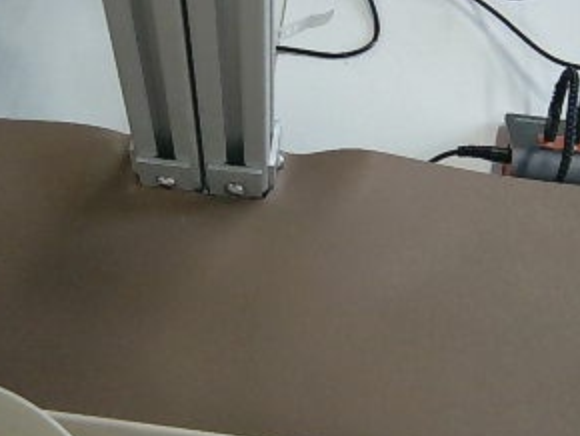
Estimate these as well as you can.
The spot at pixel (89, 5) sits 650 millimetres from the camera.
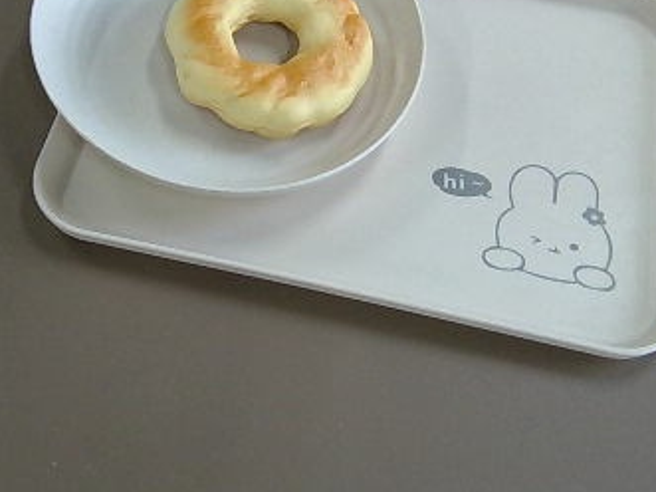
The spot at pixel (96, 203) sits 435 millimetres from the camera.
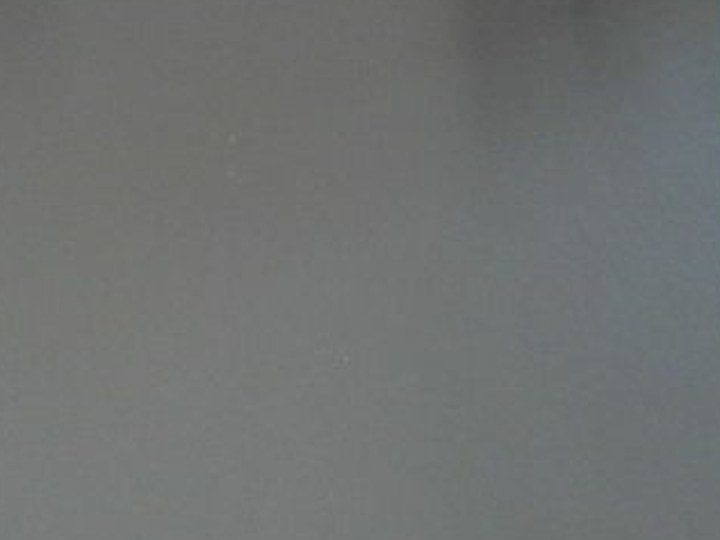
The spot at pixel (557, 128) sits 367 millimetres from the camera.
